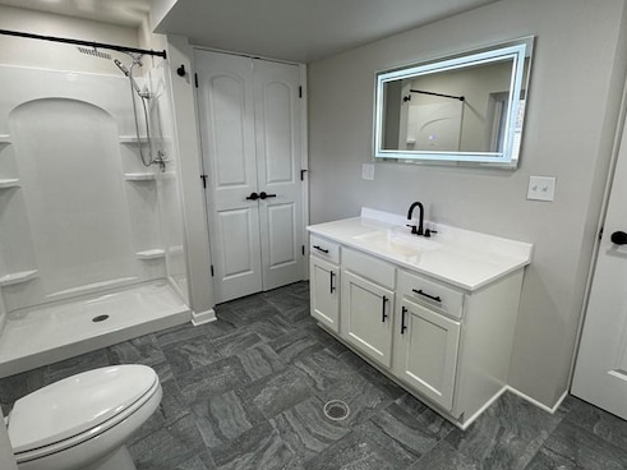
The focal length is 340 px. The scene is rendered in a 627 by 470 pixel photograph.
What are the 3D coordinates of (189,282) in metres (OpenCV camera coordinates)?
(-0.97, 0.38, 2.72)

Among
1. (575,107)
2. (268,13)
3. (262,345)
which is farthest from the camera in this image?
(262,345)

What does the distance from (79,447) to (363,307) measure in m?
1.45

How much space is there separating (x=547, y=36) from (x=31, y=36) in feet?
9.25

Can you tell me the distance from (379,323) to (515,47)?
163cm

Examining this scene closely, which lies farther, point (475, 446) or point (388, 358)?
point (388, 358)

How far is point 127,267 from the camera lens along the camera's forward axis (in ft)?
10.7

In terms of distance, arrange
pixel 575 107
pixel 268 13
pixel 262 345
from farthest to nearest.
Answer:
1. pixel 262 345
2. pixel 268 13
3. pixel 575 107

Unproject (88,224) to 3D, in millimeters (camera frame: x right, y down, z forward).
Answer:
(-1973, -101, 3034)

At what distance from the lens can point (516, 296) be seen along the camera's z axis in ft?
5.87

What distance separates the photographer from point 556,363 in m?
1.74

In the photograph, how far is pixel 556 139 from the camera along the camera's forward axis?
5.10 ft

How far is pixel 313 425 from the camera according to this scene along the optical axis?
1785mm

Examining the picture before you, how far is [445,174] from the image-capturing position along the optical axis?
207 centimetres

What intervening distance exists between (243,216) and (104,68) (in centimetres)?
176

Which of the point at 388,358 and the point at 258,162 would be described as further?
the point at 258,162

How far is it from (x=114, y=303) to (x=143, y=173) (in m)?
1.19

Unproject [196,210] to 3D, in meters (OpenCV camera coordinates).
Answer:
(-0.90, -0.20, 2.62)

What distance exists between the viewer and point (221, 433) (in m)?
1.76

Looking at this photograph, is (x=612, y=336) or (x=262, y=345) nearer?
(x=612, y=336)

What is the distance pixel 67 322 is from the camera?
2708 millimetres

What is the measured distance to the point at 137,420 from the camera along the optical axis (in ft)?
4.49

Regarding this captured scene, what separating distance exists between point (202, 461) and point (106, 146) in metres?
2.62
